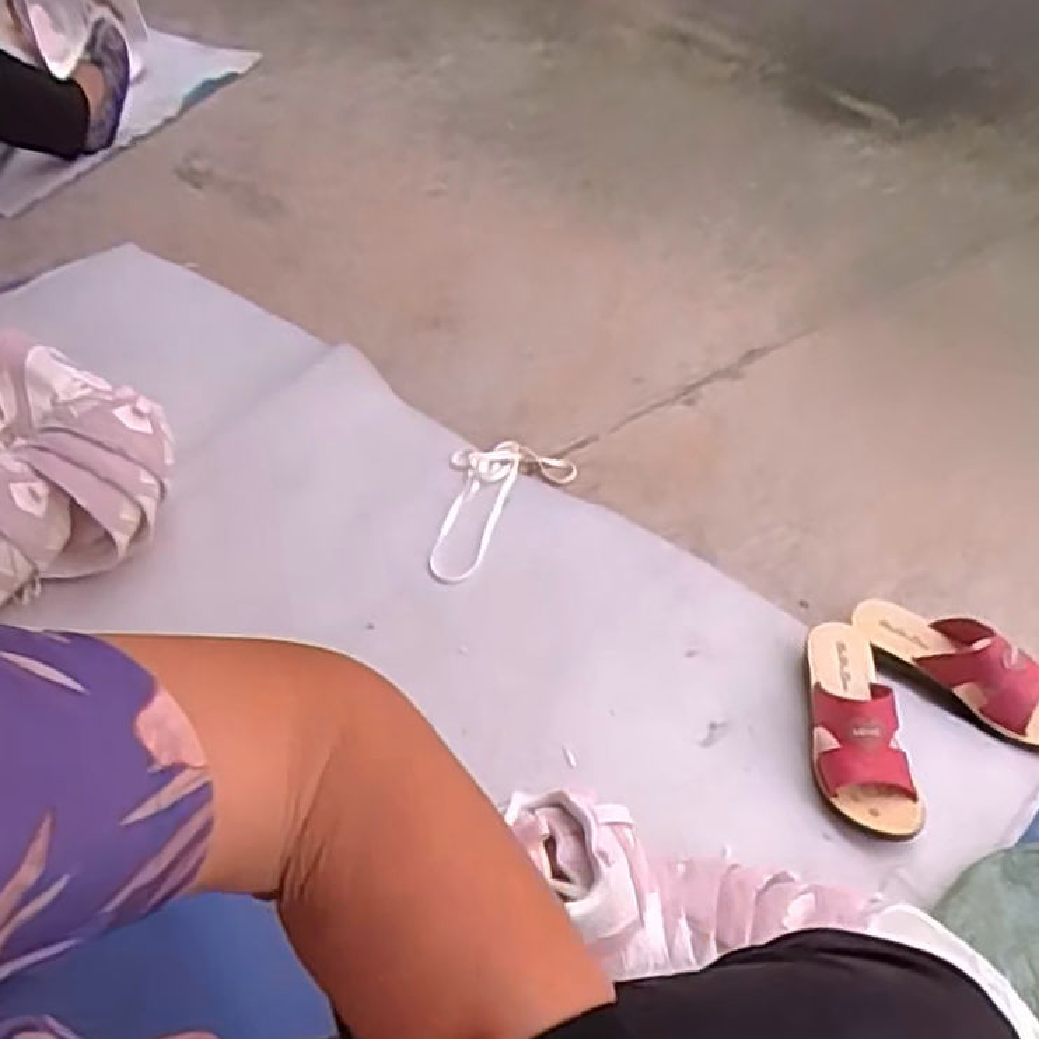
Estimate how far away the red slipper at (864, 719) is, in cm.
94.7
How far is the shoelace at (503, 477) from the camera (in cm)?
121.2
